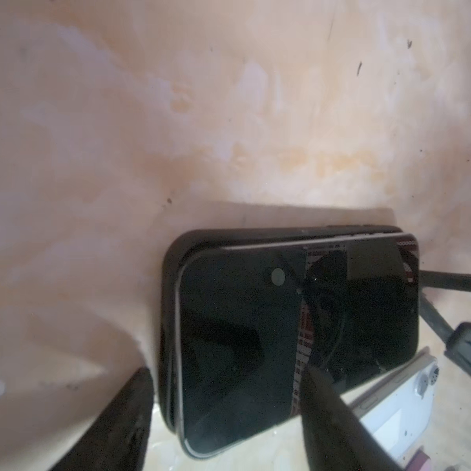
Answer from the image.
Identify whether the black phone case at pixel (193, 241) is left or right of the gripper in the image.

Left.

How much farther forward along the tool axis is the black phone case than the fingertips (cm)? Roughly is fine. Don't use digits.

Two centimetres.

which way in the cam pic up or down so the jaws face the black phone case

Up.

